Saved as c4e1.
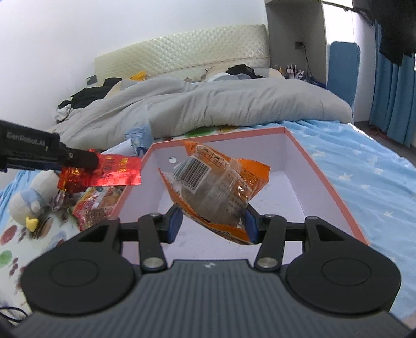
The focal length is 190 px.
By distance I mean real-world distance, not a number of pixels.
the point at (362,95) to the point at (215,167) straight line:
2.188m
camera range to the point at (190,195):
0.128m
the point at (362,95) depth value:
1.428m
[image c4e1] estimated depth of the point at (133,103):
0.769m
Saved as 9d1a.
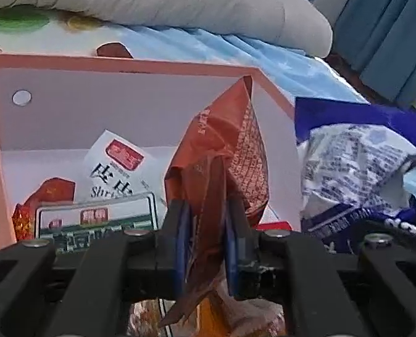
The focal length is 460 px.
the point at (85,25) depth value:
0.697m
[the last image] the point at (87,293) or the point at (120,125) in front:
The point at (87,293)
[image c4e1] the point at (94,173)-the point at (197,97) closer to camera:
The point at (94,173)
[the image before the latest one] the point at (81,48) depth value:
1.535m
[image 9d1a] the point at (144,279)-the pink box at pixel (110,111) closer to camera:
The point at (144,279)
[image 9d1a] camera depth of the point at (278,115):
0.506m
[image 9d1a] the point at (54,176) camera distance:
0.453m
